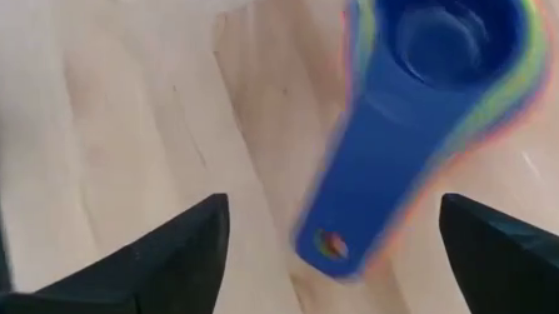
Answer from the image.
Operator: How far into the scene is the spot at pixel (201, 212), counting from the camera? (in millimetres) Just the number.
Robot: 92
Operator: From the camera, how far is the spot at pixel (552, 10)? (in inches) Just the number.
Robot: 8.3
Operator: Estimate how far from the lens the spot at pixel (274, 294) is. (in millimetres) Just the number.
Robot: 212
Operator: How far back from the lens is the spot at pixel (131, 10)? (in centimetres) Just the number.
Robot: 25.7
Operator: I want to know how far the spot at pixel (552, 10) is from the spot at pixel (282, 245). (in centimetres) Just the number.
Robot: 19.7
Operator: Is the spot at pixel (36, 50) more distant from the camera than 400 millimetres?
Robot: No.
